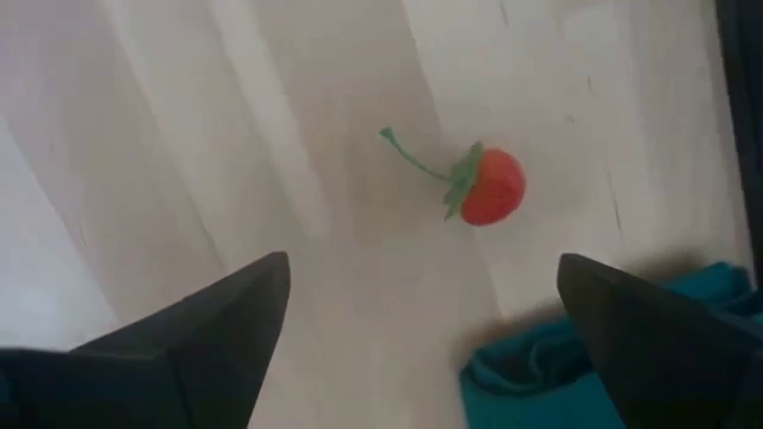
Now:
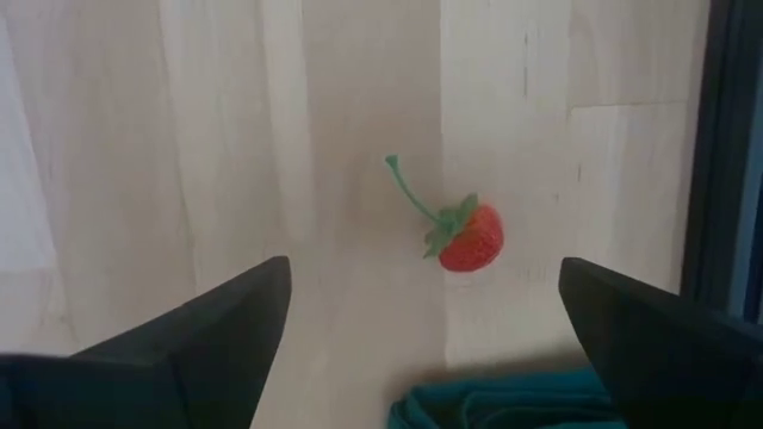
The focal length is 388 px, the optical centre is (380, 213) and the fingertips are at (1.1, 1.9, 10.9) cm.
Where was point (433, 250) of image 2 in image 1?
[453, 209]
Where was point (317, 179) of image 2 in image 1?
[321, 174]
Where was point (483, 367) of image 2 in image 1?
[543, 310]
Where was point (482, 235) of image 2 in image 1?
[499, 181]
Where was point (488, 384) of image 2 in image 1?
[549, 331]
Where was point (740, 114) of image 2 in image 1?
out of view
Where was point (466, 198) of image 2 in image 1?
[471, 149]
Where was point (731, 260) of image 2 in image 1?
out of view
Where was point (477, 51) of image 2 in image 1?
out of view
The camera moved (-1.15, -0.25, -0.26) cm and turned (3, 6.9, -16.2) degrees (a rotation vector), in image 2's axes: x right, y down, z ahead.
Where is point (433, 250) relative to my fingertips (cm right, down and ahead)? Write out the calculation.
In image 1: (453, 209)
Lens distortion: small
Corrected for the turn = (453, 209) rotated by (-3, -6.9, 16.2) degrees = (402, 243)
Parallax in x = 402 - 433 = -31 px
Pixels from centre = 402 - 380 = 22 px
Depth = (focal length * move right - pixels from centre * move ahead) / parallax = (388 * (-1.15) - 22 * (-0.26)) / (-31) = (-446.2 - (-5.72)) / (-31) = -440.48 / (-31) = 14.2 cm
Right of the camera = (x - centre x) * depth / focal length = (433 - 380) * 14.2 / 388 = 1.9 cm
Down from the camera = (y - centre y) * depth / focal length = (250 - 213) * 14.2 / 388 = 1.4 cm
Offset = (right, down, depth) - fingertips = (1.9, 1.4, 14.2) - (1.1, 1.9, 10.9) = (0.8, -0.5, 3.3) cm
Between the fingers? no
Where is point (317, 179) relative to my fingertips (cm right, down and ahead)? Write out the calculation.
In image 1: (321, 174)
Lens distortion: small
Corrected for the turn = (321, 174) rotated by (-3, -6.9, 16.2) degrees = (284, 172)
Parallax in x = 284 - 317 = -33 px
Pixels from centre = 284 - 380 = -96 px
Depth = (focal length * move right - pixels from centre * move ahead) / parallax = (388 * (-1.15) - (-96) * (-0.26)) / (-33) = (-446.2 - 24.96) / (-33) = -471.16 / (-33) = 14.3 cm
Right of the camera = (x - centre x) * depth / focal length = (317 - 380) * 14.3 / 388 = -2.3 cm
Down from the camera = (y - centre y) * depth / focal length = (179 - 213) * 14.3 / 388 = -1.3 cm
Offset = (right, down, depth) - fingertips = (-2.3, -1.3, 14.3) - (1.1, 1.9, 10.9) = (-3.4, -3.2, 3.4) cm
Between the fingers? no
